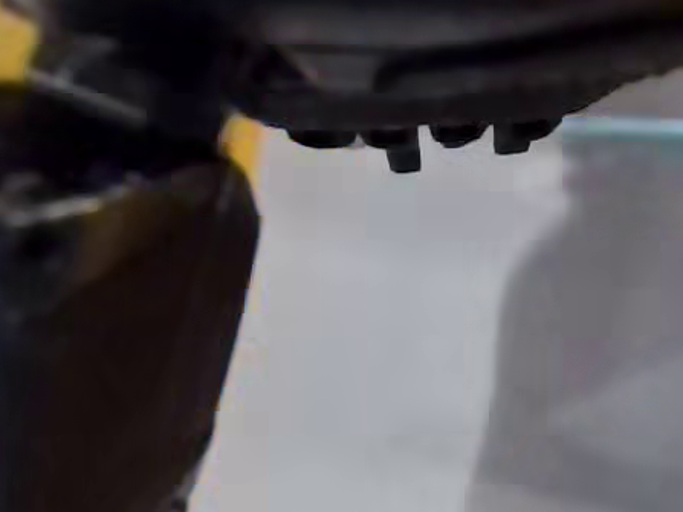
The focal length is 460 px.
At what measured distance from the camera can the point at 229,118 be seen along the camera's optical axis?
0.058 meters

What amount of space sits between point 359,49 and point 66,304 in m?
0.040

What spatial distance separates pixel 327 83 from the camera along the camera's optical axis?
6.0 cm

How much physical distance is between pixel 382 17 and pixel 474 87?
1.9cm

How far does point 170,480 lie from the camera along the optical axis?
65 mm

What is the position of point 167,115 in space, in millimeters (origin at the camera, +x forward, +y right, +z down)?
(54, -20, -16)

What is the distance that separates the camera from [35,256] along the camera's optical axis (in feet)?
0.134

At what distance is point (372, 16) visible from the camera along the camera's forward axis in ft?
0.154

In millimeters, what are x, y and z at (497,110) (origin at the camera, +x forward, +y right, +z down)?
(69, 24, -23)

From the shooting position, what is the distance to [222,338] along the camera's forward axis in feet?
0.205

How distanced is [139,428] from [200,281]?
0.059 ft

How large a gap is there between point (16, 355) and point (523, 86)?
2.53 inches

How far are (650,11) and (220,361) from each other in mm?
65

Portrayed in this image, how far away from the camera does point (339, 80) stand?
0.059m

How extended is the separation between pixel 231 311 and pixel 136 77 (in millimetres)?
31

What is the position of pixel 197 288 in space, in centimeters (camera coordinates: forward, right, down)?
(5.6, -1.7, 0.4)

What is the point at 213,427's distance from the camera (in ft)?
0.227

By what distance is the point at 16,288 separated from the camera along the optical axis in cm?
4.2
